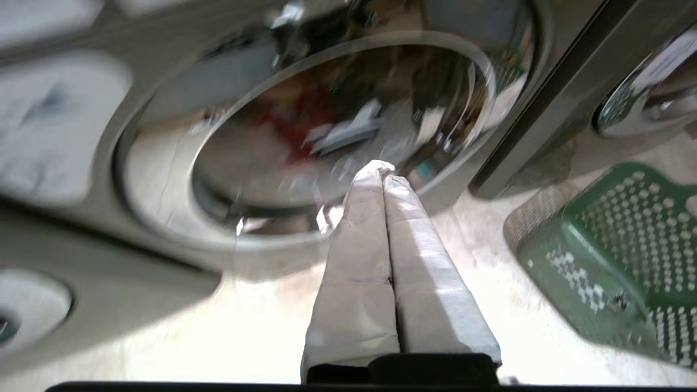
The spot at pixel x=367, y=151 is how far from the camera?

45.6 centimetres.

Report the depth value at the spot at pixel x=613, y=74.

50.1 centimetres.

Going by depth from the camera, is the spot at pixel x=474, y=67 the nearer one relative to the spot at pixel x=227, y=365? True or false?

True.

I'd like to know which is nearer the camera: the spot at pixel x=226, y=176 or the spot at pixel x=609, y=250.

The spot at pixel x=226, y=176.

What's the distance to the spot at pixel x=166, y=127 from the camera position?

24.4 centimetres.

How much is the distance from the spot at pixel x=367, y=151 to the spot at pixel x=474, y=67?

15.9 centimetres.

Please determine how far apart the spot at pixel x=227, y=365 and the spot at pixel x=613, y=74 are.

103.8 centimetres.

